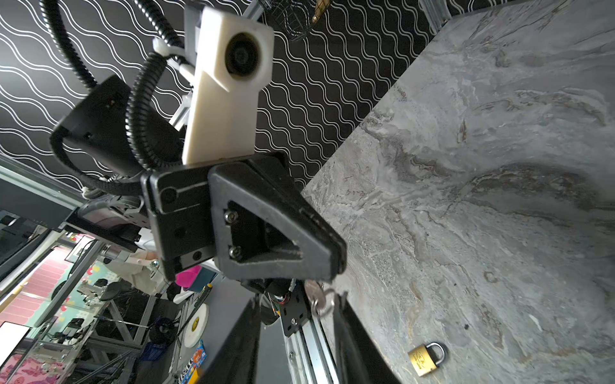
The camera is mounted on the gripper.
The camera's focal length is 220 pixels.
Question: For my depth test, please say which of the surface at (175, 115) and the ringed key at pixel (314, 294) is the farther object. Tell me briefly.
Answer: The surface at (175, 115) sits farther back.

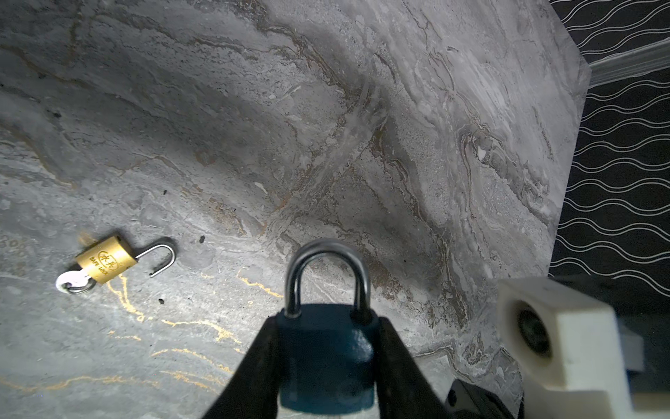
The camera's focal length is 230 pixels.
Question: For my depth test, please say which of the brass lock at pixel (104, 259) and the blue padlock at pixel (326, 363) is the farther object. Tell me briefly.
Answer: The brass lock sits farther back.

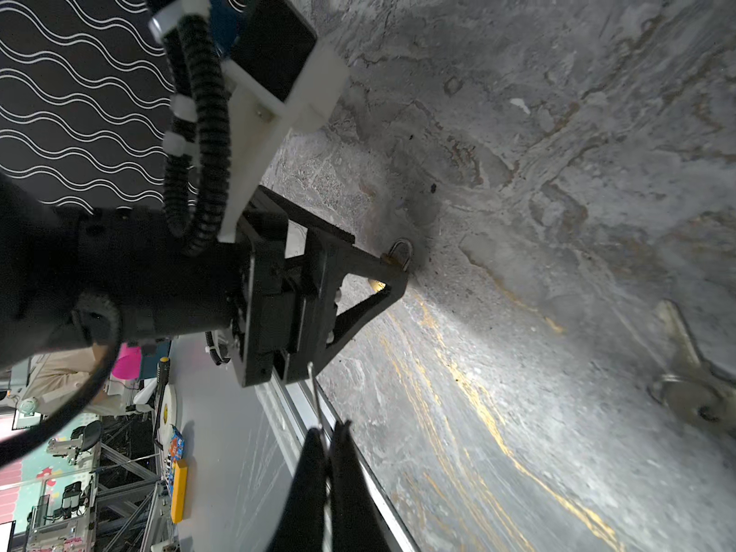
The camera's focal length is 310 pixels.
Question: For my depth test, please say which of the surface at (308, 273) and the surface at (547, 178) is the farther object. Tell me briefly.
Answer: The surface at (547, 178) sits farther back.

